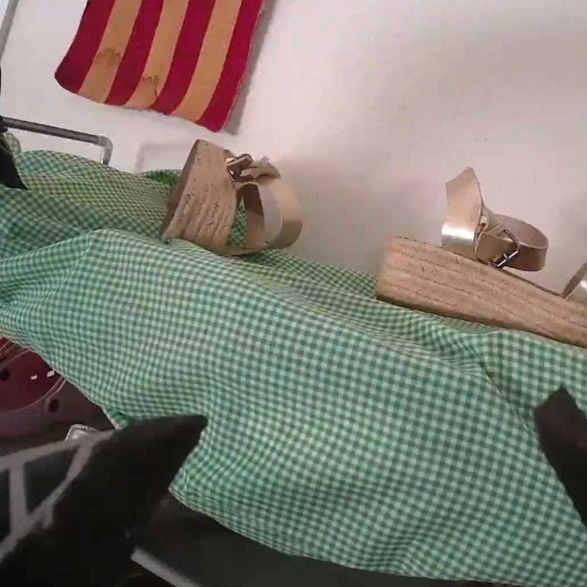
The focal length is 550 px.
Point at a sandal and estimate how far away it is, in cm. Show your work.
Pixel: (218, 180)
Edge pixels: (175, 187), (301, 220)
Apparent size = sqrt((301 - 175)**2 + (220 - 187)**2) = 130 px
Actual size ~ 12.8 cm
Depth = focal length * actual size / apparent size = 550 * 12.8 / 130 = 54.2 cm
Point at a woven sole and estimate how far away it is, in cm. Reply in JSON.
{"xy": [427, 278], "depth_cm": 43.1}
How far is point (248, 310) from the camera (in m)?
0.366
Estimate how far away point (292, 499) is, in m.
0.355
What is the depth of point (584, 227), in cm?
63.1
